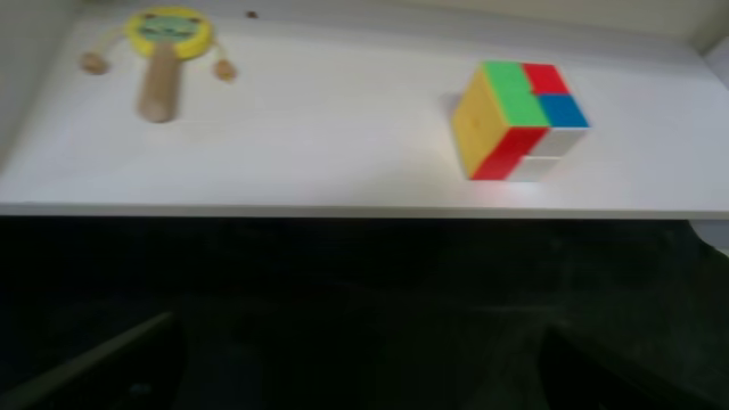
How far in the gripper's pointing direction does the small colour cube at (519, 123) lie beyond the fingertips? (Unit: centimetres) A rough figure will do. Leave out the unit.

14

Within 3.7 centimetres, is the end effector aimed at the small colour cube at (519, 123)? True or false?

False.

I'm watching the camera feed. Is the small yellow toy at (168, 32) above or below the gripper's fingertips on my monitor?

Above.

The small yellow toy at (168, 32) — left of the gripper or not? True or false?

True.

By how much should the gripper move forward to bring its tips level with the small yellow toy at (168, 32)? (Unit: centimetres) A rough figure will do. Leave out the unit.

22

